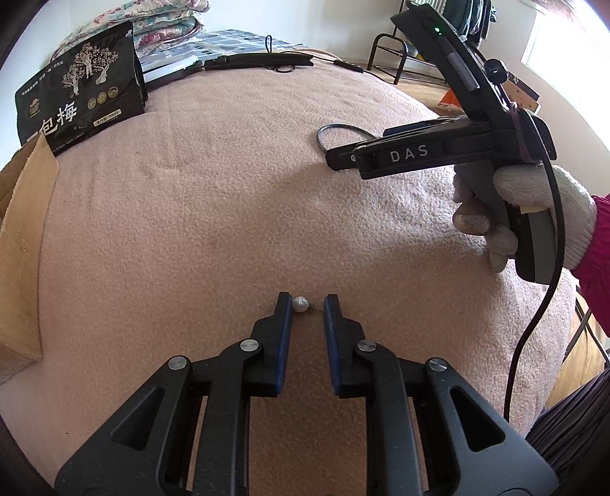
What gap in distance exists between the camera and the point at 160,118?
22.3cm

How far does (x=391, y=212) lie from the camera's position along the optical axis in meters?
0.173

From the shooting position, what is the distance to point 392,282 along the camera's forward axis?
13.9cm

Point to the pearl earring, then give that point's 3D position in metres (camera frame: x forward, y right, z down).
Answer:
(299, 304), at (0.121, -0.003, 0.034)

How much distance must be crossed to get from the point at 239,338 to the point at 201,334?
21 millimetres

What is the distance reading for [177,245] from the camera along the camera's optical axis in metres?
0.134

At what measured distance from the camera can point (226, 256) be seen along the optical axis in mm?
135

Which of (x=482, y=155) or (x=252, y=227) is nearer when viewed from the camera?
(x=482, y=155)

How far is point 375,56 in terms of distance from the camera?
5.153ft

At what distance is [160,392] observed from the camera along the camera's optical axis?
2.04 inches

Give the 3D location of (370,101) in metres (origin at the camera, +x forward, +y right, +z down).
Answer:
(0.294, 0.094, -0.204)

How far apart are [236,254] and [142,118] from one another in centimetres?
25.8

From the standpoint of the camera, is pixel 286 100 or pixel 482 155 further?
pixel 286 100

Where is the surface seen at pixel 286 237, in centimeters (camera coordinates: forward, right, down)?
(14.8, -1.2, -0.2)

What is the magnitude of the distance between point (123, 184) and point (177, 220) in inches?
3.30

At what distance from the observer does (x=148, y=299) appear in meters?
0.111

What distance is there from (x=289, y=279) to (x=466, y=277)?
133 mm

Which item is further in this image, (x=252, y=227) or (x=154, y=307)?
(x=252, y=227)
